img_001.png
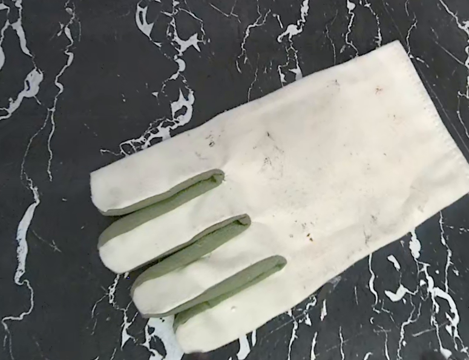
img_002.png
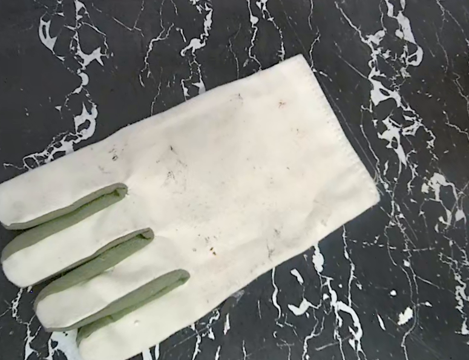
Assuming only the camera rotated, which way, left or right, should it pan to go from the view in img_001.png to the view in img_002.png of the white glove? Right.
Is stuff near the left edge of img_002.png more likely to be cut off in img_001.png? No.
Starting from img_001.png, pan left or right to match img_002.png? Right.
